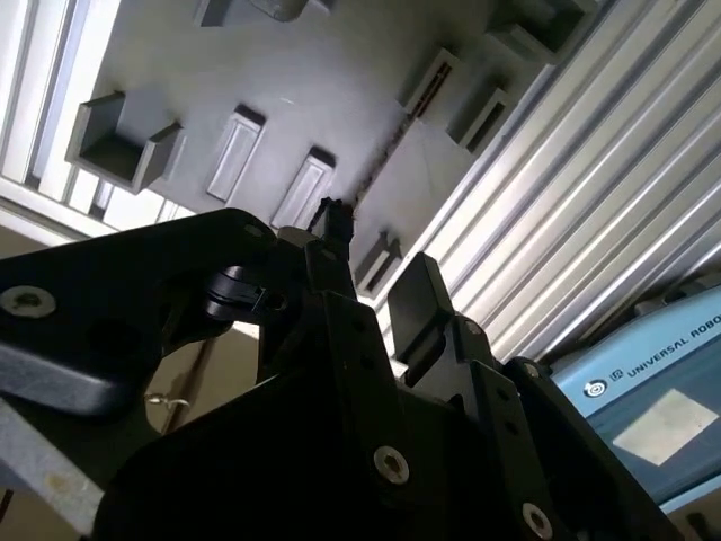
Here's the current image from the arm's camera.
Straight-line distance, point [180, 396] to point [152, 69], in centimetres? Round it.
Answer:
Around 36cm.
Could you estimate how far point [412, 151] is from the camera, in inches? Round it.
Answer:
Around 10in.
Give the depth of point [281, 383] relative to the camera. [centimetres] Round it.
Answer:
Around 8cm.
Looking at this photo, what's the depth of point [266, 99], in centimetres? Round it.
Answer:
Around 25cm.
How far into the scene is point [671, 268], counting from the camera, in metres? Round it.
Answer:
Around 0.32m.
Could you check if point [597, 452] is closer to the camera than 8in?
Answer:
Yes.
